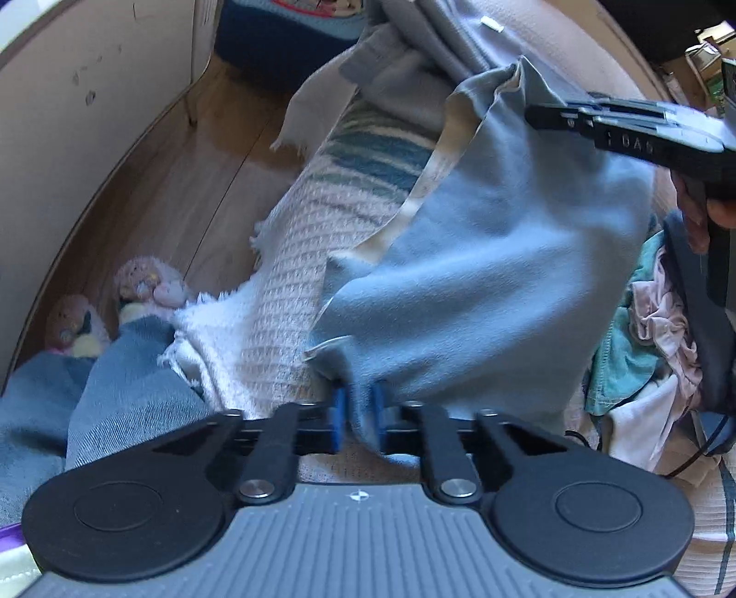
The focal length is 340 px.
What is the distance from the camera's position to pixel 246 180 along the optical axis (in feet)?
1.81

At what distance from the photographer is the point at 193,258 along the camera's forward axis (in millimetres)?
502

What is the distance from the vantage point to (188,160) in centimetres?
52.0

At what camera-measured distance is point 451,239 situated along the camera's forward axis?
183 mm

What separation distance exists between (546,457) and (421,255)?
0.434 feet

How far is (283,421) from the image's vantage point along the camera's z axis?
3.39 inches

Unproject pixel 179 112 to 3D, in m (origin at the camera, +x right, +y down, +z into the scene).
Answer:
(-0.340, -0.372, 0.519)

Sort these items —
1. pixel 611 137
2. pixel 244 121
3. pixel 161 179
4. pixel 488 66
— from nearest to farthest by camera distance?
pixel 611 137, pixel 488 66, pixel 161 179, pixel 244 121

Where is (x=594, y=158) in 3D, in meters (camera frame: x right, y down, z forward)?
(0.167, -0.105, 0.182)

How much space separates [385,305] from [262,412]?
0.09m

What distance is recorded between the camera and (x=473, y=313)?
0.16 metres

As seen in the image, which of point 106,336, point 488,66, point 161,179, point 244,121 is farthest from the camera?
point 244,121

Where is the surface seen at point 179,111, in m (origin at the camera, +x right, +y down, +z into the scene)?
(-0.340, -0.377, 0.519)

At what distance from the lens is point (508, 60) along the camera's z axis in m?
0.23

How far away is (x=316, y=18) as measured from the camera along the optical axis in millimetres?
399

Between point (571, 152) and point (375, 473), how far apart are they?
238 millimetres

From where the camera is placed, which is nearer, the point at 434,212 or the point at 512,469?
the point at 512,469

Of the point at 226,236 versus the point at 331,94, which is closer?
the point at 331,94

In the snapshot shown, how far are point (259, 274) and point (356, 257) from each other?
174 millimetres

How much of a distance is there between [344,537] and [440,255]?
0.15 metres

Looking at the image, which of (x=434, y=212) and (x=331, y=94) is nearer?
(x=434, y=212)

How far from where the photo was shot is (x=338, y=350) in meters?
0.15

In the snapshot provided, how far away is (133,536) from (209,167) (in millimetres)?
611
